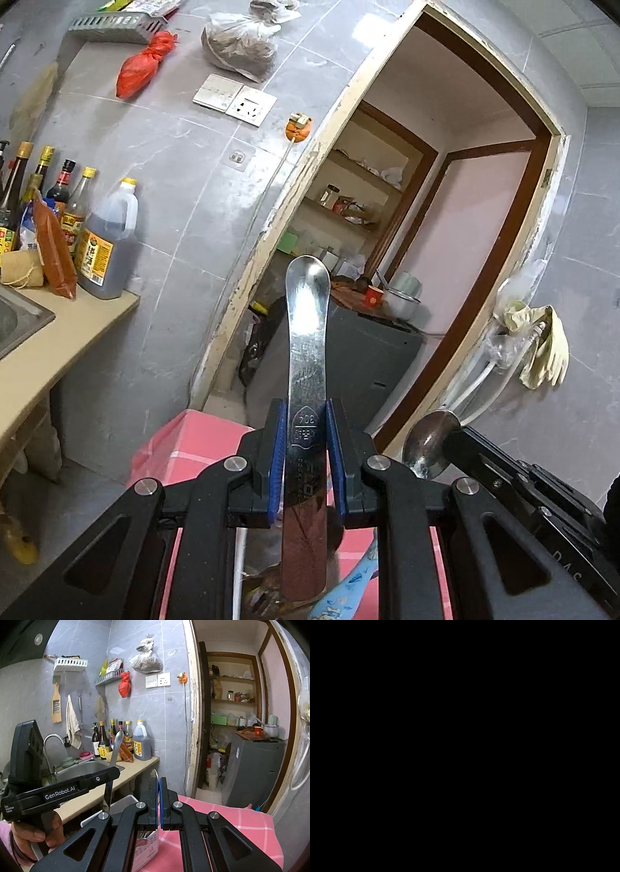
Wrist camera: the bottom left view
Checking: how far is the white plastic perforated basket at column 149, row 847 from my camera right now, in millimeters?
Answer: 171
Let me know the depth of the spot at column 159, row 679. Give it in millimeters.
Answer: 626
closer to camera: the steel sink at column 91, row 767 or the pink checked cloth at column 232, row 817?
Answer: pink checked cloth
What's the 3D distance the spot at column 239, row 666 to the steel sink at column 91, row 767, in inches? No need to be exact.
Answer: 93
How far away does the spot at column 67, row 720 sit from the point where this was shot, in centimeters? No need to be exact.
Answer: 64
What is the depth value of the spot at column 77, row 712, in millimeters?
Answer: 721
